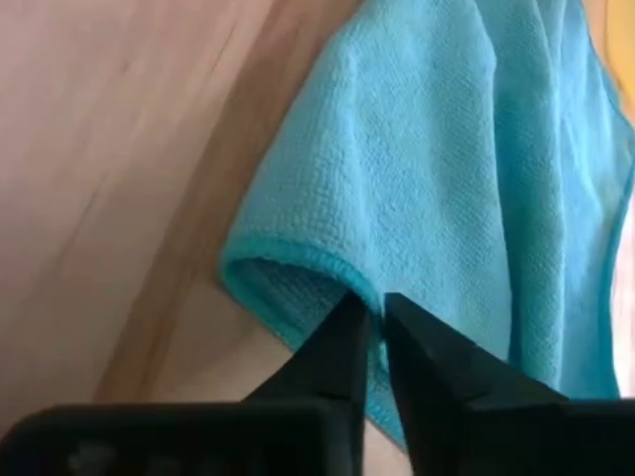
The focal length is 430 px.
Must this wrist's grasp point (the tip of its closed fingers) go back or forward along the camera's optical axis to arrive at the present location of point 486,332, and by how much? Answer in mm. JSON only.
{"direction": "forward", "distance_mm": 45}

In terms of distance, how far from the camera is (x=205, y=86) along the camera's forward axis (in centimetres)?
10.1

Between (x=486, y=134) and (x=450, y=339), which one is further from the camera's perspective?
(x=486, y=134)

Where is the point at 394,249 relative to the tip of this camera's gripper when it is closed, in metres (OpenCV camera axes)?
(0.006, -0.015, 0.022)

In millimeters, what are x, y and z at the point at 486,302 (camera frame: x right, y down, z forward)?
(62, 23, 154)

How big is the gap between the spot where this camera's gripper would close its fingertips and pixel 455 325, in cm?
4.8

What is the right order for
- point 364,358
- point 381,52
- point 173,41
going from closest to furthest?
point 364,358 → point 173,41 → point 381,52

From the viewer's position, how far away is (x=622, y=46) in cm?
30.2

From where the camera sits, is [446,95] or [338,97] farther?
[446,95]

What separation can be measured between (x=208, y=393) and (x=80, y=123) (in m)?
0.06

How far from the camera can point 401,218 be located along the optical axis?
0.438 ft

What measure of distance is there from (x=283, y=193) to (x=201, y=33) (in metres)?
0.04

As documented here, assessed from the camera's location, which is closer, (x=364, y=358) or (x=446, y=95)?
(x=364, y=358)

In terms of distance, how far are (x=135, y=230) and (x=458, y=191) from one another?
10.8 cm

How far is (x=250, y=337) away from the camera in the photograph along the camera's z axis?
0.10 meters

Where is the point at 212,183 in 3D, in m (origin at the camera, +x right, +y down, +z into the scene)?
(-0.024, -0.013, 0.100)

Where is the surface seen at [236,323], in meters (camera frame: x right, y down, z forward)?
(-0.019, 0.020, 0.101)

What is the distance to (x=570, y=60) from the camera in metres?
0.23

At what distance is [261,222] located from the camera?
94 millimetres

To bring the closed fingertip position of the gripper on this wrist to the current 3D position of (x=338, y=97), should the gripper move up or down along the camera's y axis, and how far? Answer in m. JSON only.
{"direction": "up", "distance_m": 0.056}

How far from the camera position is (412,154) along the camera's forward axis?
0.14 m

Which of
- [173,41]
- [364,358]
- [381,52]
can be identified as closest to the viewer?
[364,358]

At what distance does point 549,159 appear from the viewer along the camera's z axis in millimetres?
180

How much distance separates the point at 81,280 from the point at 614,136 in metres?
0.30

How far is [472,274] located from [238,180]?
91 mm

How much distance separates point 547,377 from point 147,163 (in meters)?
0.16

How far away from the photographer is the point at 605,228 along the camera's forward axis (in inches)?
9.30
